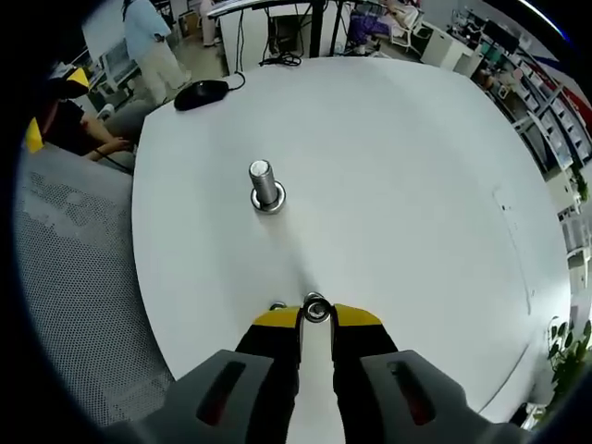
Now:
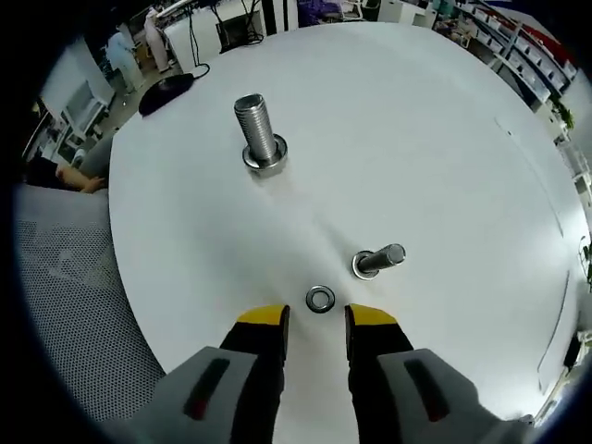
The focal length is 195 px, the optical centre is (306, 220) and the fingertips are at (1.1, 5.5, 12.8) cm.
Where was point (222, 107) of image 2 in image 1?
[247, 129]
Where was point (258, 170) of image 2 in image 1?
[260, 210]
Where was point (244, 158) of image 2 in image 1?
[251, 197]
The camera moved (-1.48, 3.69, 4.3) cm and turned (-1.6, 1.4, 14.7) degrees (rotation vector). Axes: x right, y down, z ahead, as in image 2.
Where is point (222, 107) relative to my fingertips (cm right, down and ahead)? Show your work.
In image 1: (247, 129)
Lens distortion: too large to triangulate
Depth ≈ 20.2 cm
Right of the camera ≈ -10.8 cm
Down from the camera ≈ -14.4 cm
Offset = (right, down, depth) - fingertips = (-10.8, -14.4, 20.2) - (1.1, 5.5, 12.8) = (-11.9, -19.9, 7.4) cm
If I closed now, would that point be between the fingertips? no
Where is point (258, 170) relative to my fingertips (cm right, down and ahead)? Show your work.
In image 1: (260, 210)
Lens distortion: small
Without the rotation = (260, 210) rotated by (1.6, -1.4, -14.7) degrees = (253, 217)
Shift in y = 217 - 170 = 47 px
Pixels from centre = 217 - 220 = -3 px
Depth = (focal length × move down - pixels from centre × move ahead) / shift = (195 × 3.69 - (-3) × 4.3) / 47 = (719.55 - (-12.9)) / 47 = 732.45 / 47 = 15.6 cm
Right of the camera ≈ -4.0 cm
Down from the camera ≈ -4.1 cm
Offset = (right, down, depth) - fingertips = (-4.0, -4.1, 15.6) - (1.1, 5.5, 12.8) = (-5.1, -9.6, 2.8) cm
If I closed now, would that point be between the fingertips? no
